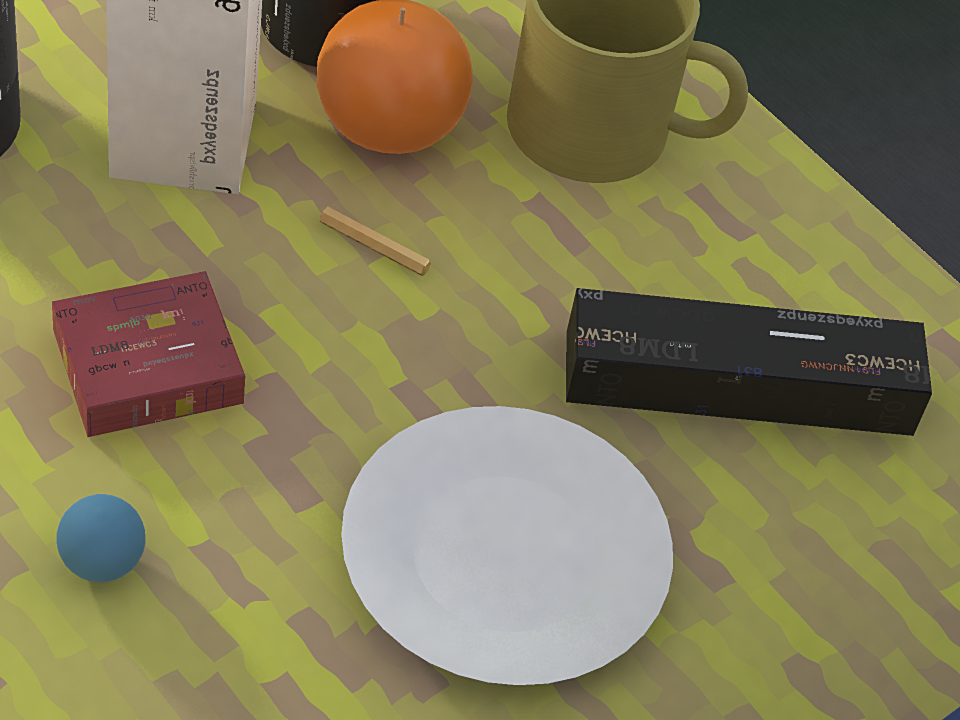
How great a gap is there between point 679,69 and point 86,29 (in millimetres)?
330

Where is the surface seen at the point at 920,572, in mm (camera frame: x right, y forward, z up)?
(212, 1095, -102)

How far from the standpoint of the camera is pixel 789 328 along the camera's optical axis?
113.3 centimetres

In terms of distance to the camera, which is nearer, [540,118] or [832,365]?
[832,365]

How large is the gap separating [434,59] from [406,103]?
27 mm

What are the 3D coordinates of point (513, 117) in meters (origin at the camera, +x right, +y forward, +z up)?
(0.018, 1.236, 0.132)

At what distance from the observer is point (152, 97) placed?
3.749ft

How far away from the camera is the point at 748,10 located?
2.635m

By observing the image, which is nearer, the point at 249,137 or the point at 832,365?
the point at 832,365

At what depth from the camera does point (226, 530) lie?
106.3 centimetres

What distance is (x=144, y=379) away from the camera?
1.083 metres

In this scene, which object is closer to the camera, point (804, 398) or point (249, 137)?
point (804, 398)

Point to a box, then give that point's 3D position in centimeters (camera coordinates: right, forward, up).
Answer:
(746, 362), at (13.1, 111.6, -0.1)

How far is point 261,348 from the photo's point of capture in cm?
113.3

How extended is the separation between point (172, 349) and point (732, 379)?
0.273 m

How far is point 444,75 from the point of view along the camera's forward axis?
3.865 ft

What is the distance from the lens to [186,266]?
3.806ft

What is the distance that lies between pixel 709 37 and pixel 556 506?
1.588 m
